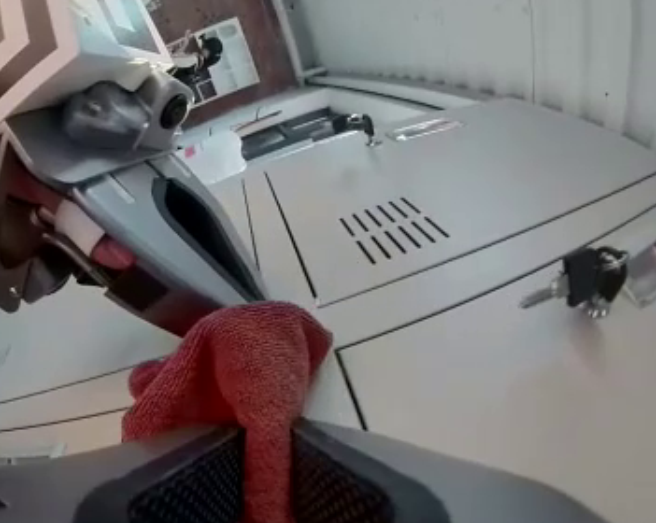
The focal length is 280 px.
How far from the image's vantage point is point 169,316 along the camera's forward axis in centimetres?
9.6

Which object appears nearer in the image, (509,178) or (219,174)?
(509,178)

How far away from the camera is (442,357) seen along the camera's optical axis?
0.129m

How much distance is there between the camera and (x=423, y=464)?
0.066m

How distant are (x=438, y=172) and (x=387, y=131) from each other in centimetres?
14.7

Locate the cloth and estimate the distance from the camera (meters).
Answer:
(230,363), 0.095 meters

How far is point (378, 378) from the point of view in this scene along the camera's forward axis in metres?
0.127

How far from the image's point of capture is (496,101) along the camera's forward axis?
0.420 metres

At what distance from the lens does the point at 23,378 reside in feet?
0.493

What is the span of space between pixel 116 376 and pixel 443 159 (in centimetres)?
34.3

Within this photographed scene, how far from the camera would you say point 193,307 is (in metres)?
0.097

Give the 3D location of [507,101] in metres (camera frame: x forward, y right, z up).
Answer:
(0.416, 0.305, 0.261)

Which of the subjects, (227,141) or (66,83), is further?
(227,141)

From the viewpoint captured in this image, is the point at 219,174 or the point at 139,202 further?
the point at 219,174

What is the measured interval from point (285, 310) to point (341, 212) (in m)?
0.148

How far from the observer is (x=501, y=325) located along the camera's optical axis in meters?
0.135

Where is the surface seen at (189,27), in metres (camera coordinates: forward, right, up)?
(3.203, -1.854, 3.546)

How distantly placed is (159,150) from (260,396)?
117 millimetres
